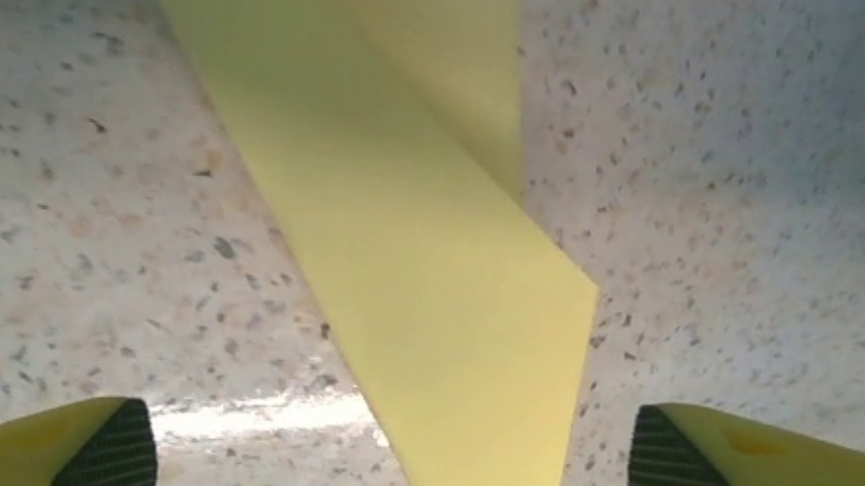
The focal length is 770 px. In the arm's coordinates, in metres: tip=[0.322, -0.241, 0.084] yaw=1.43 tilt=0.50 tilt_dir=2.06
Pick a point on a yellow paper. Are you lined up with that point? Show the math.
Yellow paper: at (457, 313)
Going straight down, the gripper lands at: (252, 263)
Error right in the picture ≈ 0.045 m
Error up in the picture ≈ -0.016 m
Picture right, in the arm's axes = (cos(yaw), sin(yaw)) = (cos(1.43), sin(1.43)) = (0.140, 0.990)
Picture up, in the arm's axes = (-sin(yaw), cos(yaw)) = (-0.990, 0.140)
Move = error right × picture right + error up × picture up = 0.045 × (0.140, 0.990) + (-0.016) × (-0.990, 0.140) = (0.022, 0.042) m
Goal = tip + move = (0.322, -0.241) + (0.022, 0.042) = (0.344, -0.199) m
Distance to move = √(0.022² + 0.042²) = 0.047 m
Lined up (within 0.02 m)? 0.047 ≥ 0.02, so no
